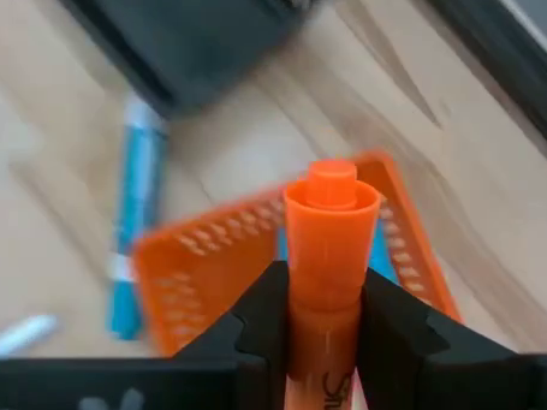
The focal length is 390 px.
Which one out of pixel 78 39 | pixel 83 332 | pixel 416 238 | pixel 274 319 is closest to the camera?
pixel 274 319

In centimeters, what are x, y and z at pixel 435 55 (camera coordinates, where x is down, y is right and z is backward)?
(-8.8, 9.5, -22.8)

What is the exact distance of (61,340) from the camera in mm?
198

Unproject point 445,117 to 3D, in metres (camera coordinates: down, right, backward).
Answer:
(-0.050, 0.099, -0.223)

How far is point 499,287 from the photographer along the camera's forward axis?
211mm

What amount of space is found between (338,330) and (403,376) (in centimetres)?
1.7

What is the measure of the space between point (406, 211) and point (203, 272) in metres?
0.11

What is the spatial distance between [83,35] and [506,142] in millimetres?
249

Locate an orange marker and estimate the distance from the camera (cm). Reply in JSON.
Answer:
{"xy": [328, 248], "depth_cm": 7.3}

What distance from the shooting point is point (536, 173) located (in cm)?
22.0

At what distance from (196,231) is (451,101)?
165 mm

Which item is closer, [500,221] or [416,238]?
[416,238]

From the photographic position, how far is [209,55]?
0.22m

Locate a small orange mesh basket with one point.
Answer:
(204, 271)

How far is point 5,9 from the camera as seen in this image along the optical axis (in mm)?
220

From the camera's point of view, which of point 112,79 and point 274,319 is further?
point 112,79

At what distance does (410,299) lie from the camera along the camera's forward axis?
0.08 meters

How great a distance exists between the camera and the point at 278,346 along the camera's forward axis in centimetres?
6.9

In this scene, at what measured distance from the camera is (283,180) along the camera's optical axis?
21.5cm
